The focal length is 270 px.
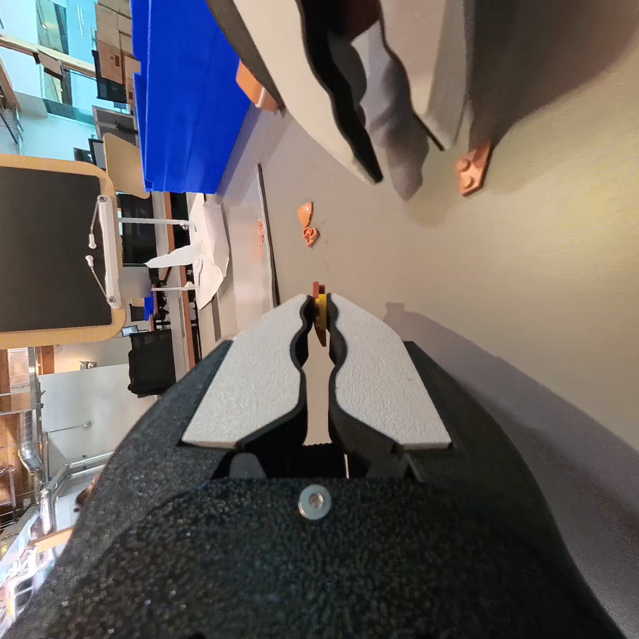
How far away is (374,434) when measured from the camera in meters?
0.065

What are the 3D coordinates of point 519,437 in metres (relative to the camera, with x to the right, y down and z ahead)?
(0.085, 0.050, 0.114)

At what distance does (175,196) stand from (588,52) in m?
2.133

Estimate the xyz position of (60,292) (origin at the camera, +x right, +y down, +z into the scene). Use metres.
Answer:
(-0.478, -0.050, 0.494)

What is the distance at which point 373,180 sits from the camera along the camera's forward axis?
0.450ft

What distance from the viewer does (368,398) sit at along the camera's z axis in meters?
0.074

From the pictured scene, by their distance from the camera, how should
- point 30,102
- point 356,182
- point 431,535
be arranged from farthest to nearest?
point 30,102 > point 356,182 > point 431,535

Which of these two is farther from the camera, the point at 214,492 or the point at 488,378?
the point at 488,378

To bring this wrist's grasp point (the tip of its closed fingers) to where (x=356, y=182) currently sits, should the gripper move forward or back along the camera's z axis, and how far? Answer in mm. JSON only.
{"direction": "forward", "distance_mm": 39}

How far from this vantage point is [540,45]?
9.9cm

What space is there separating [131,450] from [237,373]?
30 mm

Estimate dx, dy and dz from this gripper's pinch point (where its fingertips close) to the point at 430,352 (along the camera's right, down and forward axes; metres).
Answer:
(0.061, 0.028, 0.002)

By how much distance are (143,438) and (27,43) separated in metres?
7.904

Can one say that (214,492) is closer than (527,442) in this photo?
Yes

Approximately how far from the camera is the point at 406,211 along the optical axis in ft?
0.498

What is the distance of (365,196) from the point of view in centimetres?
17.6

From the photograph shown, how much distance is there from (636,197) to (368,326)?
9.1 cm

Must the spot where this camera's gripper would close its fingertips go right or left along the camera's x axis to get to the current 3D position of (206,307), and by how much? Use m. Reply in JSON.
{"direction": "left", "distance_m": 0.241}

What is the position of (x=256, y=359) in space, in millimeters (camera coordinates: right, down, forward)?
(-20, 13, 86)

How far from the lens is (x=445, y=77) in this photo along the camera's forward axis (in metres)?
0.093

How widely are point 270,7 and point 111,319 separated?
1.908 feet

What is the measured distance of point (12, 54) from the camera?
452.9 cm

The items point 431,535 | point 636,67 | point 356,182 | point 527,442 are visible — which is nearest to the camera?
point 431,535

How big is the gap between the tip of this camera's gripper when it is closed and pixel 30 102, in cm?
798.1

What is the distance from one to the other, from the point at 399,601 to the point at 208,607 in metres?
0.027

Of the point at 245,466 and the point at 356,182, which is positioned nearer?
the point at 245,466

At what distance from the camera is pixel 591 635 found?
1.52 inches
